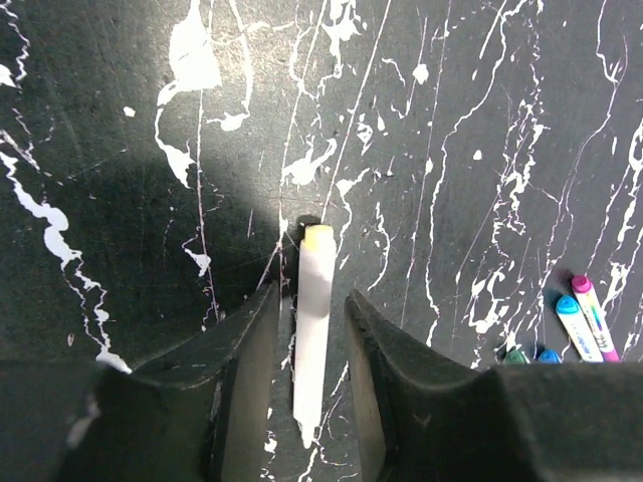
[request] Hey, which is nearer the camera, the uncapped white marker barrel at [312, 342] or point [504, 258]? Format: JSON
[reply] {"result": "uncapped white marker barrel at [312, 342]"}
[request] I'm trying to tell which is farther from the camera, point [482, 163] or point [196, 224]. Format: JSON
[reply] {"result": "point [482, 163]"}
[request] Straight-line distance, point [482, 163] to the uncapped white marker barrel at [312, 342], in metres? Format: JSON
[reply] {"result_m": 0.107}
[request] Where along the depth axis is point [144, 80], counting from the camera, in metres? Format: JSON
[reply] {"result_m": 0.105}
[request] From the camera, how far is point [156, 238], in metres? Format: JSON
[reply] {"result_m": 0.123}
